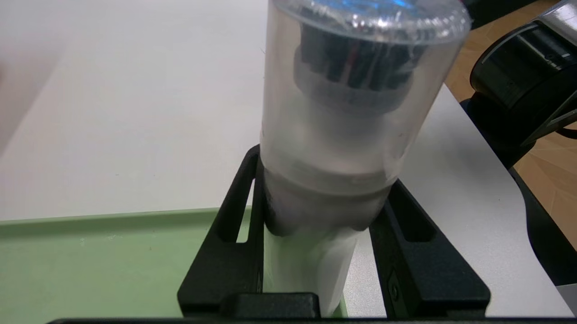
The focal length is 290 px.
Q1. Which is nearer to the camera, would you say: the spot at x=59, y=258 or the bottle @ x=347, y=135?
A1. The bottle @ x=347, y=135

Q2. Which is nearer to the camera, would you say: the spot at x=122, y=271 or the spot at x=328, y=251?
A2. The spot at x=328, y=251

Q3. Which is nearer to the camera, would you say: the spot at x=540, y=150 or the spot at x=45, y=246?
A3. The spot at x=45, y=246

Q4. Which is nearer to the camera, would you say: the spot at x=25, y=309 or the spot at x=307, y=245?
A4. The spot at x=307, y=245

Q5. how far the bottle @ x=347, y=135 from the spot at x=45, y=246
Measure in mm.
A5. 193 mm

